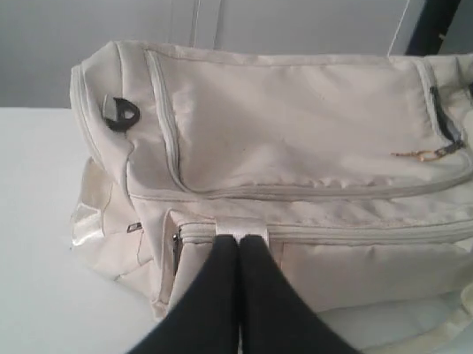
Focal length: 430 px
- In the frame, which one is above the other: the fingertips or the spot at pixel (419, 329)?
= the fingertips
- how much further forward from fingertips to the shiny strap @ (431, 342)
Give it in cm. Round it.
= 23
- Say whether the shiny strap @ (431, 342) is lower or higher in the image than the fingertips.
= lower
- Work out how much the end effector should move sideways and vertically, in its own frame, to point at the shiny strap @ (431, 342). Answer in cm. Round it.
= right by 19, down by 25
